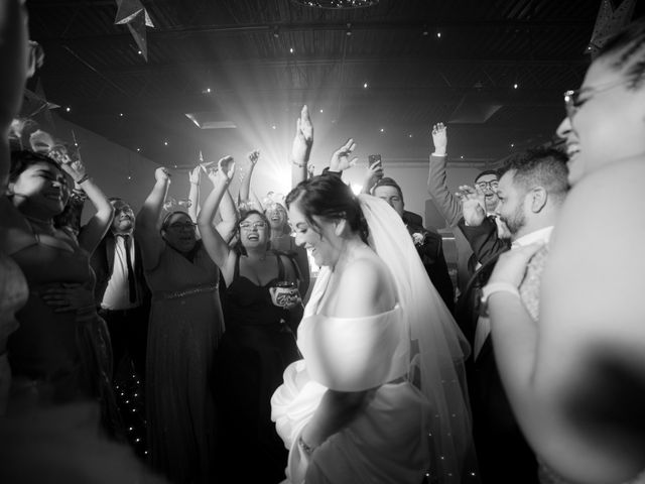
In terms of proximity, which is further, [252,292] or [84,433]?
[252,292]

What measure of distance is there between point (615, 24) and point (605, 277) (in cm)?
403

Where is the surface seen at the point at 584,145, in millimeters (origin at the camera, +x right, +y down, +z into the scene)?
(502, -185, 663)

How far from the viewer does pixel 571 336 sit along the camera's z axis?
1.70ft

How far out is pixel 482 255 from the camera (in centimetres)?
262

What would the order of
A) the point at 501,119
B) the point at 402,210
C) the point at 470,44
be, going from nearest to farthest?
the point at 402,210 < the point at 470,44 < the point at 501,119

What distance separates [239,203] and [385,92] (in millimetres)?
5552

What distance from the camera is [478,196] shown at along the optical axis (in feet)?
9.30

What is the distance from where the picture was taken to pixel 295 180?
8.70 feet

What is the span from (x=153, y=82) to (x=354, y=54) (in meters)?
4.53

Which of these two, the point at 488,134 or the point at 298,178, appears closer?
the point at 298,178

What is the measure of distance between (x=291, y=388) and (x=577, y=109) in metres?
1.60

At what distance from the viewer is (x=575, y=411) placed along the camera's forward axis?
0.51 metres

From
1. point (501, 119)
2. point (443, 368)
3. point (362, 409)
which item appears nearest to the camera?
point (362, 409)

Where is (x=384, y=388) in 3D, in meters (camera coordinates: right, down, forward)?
(0.26, 0.62, 1.45)

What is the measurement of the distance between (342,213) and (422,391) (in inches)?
37.8

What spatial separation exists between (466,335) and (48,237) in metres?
2.40

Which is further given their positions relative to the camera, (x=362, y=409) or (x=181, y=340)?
(x=181, y=340)

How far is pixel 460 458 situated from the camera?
1663mm

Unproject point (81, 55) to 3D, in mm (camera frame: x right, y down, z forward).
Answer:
(-4554, -3508, 6523)

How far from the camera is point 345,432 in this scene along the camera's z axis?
1469mm

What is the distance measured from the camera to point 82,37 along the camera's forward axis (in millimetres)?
5996

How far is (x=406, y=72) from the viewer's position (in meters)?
7.49
